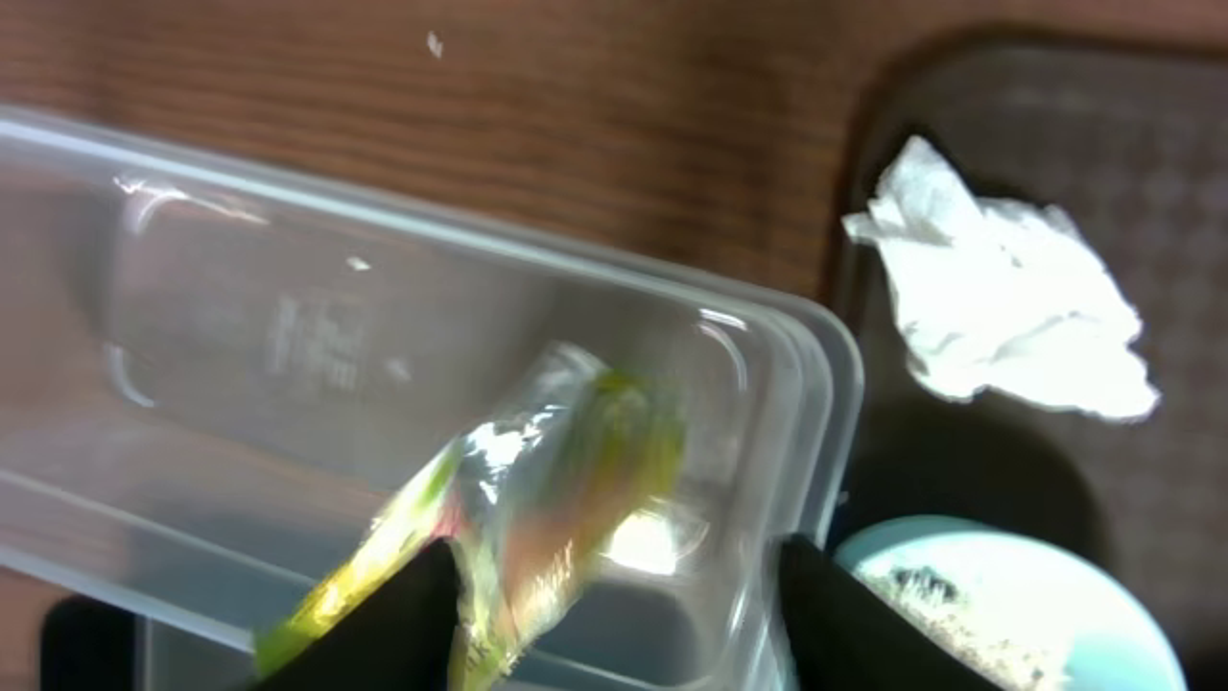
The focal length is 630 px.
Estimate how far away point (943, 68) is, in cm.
22.4
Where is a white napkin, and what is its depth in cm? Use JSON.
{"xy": [1008, 309], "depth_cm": 20.3}
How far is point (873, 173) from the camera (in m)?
0.23
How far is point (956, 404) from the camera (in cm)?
23.2
